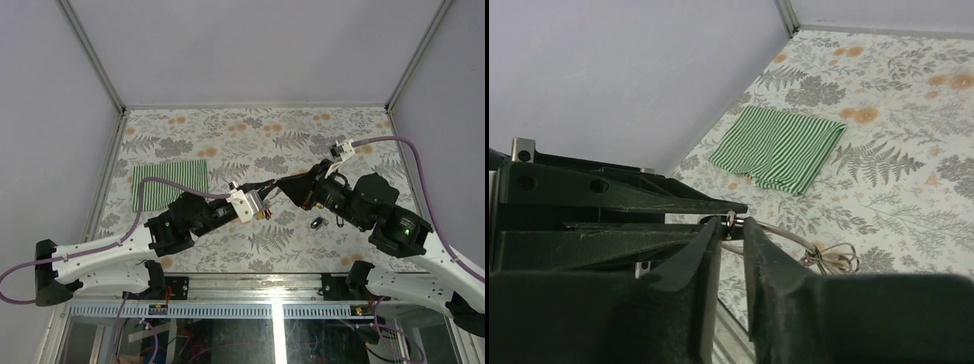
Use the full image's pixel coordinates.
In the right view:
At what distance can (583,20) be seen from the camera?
2.021 ft

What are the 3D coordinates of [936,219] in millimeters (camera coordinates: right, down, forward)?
(305, 51, 441)

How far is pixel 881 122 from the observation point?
0.58 meters

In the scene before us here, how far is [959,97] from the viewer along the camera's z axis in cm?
52.5

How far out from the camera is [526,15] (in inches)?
22.13

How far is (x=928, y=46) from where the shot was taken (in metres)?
0.62

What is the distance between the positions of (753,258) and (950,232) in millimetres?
450

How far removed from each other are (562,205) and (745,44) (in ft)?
2.77

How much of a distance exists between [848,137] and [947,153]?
0.560 ft

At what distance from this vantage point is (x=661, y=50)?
2.416 feet

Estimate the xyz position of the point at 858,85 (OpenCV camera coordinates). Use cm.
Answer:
(27.6, -22.1, 65.5)

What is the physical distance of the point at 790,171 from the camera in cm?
59.7

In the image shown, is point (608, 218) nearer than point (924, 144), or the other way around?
point (608, 218)

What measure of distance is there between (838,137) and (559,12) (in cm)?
61.6

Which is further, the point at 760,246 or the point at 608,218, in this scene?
the point at 608,218

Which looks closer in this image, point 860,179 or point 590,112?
point 860,179

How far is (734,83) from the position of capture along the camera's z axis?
90.5cm
